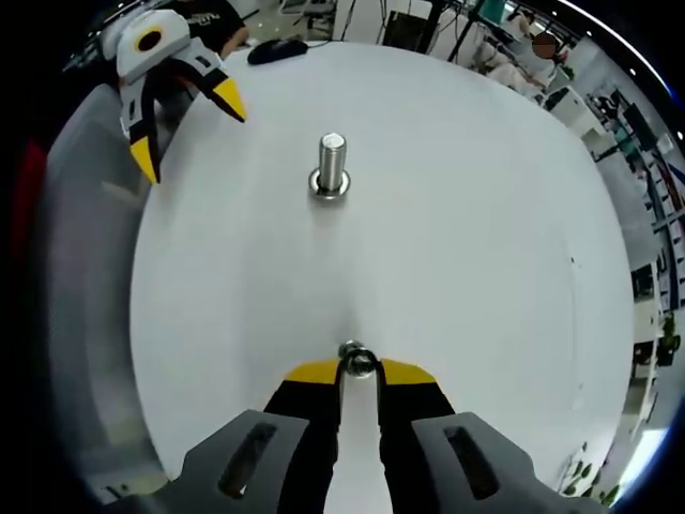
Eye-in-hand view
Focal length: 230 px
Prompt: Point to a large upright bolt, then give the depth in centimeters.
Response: (332, 165), 15.6 cm

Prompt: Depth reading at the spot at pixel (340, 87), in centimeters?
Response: about 25.3 cm

